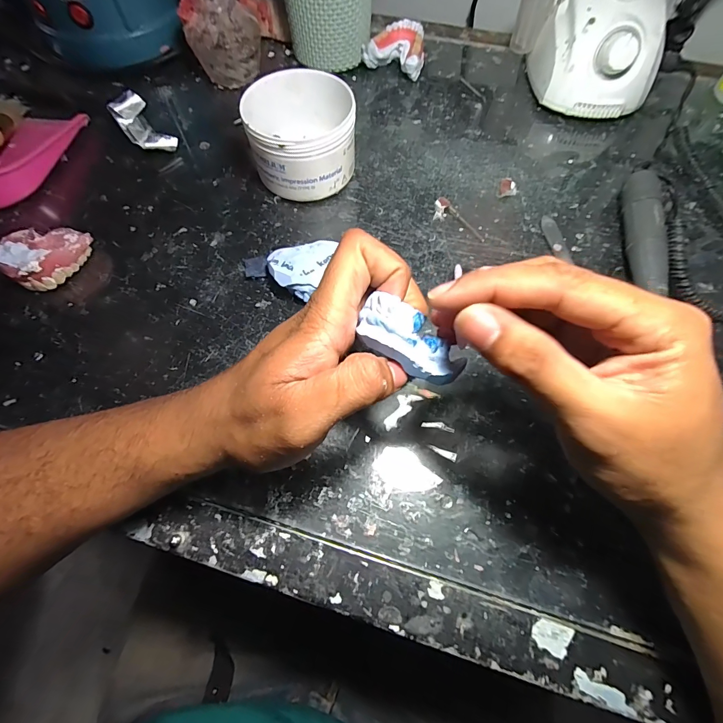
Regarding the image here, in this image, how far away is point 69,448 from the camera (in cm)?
18.0

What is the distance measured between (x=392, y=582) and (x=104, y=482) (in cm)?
16.1

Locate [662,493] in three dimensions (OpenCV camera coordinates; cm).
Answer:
(11.4, 5.0, 13.9)

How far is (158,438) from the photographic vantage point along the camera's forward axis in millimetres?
176

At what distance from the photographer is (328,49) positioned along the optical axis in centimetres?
38.6

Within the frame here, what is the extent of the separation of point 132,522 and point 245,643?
0.852ft

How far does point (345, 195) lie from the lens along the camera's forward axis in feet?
1.100

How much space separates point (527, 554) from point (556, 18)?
47.8 cm

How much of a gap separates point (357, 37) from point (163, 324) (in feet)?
1.197

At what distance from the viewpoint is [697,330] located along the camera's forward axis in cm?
13.0

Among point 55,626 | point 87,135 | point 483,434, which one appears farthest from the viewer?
point 55,626

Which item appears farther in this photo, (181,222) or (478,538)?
(181,222)

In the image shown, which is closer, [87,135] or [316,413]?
[316,413]

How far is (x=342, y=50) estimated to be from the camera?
39.0 centimetres

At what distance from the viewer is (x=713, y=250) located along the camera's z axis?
30.8 cm

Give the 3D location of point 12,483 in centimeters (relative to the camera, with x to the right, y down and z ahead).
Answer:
(-16.7, 5.8, 17.5)

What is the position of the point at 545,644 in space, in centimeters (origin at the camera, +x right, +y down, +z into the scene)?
(10.0, 15.4, 19.9)

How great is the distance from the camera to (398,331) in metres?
0.161

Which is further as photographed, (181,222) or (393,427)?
(181,222)

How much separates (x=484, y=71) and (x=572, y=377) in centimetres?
44.1

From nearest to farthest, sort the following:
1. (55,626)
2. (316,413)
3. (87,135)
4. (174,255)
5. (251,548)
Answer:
(316,413), (251,548), (174,255), (87,135), (55,626)

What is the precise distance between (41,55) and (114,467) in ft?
1.727

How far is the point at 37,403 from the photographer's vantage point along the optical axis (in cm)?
25.3
